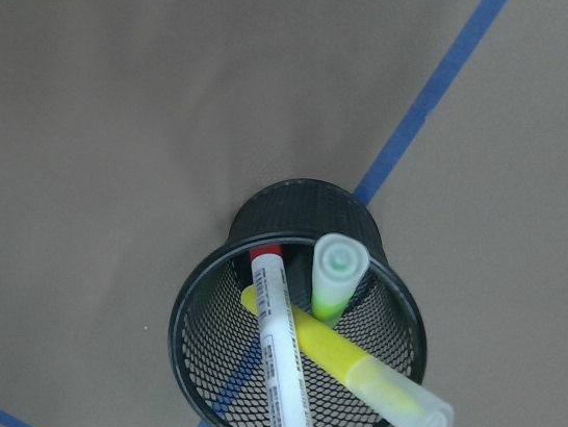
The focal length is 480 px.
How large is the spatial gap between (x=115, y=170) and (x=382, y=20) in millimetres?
154

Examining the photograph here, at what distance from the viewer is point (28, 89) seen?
0.246m

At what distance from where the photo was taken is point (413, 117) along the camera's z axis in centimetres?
23.7

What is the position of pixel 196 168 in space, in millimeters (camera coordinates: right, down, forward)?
(-46, -24, 252)

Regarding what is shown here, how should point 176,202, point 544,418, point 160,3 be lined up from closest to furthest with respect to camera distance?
point 160,3 → point 176,202 → point 544,418

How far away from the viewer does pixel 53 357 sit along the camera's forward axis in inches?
11.48

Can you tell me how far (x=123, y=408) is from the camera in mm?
299

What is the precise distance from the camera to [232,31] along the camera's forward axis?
0.231 m

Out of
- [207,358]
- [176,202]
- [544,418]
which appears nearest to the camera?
[207,358]

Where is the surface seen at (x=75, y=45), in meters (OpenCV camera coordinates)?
(-0.105, -0.085, 0.238)

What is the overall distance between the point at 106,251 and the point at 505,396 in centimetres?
23.9

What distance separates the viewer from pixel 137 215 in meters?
0.261

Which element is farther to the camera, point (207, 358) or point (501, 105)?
point (501, 105)

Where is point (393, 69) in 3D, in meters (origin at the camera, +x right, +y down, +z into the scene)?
(0.052, -0.069, 0.232)

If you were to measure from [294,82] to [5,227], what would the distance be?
0.597ft

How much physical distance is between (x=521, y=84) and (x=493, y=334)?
13.2 centimetres

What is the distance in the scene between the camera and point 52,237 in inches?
10.58

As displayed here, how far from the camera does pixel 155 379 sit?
0.291 meters

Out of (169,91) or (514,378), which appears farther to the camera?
(514,378)

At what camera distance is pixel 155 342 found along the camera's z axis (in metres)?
0.284

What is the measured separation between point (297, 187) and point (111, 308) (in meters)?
0.133

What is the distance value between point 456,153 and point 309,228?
0.107 meters

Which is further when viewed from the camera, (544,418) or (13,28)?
(544,418)
